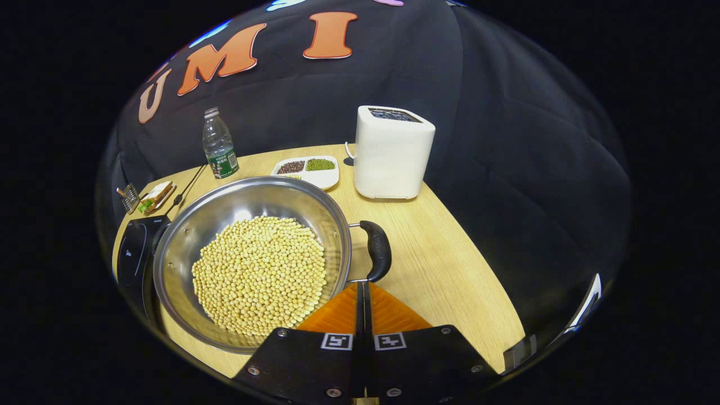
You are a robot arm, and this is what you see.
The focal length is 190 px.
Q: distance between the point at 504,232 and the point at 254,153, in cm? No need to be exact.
100

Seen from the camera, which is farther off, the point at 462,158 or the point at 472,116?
point at 462,158

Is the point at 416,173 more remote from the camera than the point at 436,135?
no

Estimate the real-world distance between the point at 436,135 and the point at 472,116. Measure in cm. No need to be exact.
18

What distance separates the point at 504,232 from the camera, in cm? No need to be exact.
52

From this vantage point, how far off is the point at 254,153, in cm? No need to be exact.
57

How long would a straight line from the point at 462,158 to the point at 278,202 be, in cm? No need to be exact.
69

